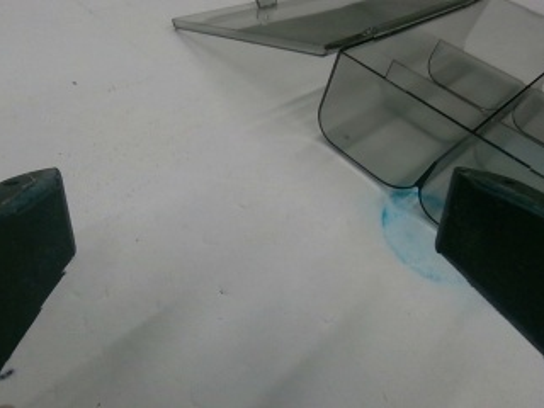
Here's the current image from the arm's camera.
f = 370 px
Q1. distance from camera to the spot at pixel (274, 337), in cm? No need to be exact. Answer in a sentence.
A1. From where the picture was taken, the spot at pixel (274, 337) is about 12 centimetres away.

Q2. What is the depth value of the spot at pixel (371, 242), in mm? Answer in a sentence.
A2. The spot at pixel (371, 242) has a depth from the camera of 159 millimetres.

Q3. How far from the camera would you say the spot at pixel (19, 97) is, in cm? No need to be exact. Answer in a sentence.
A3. The spot at pixel (19, 97) lies at roughly 17 centimetres from the camera.

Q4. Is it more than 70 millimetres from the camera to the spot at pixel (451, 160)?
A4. yep

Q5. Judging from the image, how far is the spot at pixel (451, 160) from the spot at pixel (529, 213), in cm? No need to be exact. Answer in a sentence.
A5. The segment joining the spot at pixel (451, 160) and the spot at pixel (529, 213) has a length of 9 centimetres.

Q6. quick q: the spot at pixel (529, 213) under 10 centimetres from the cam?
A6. yep

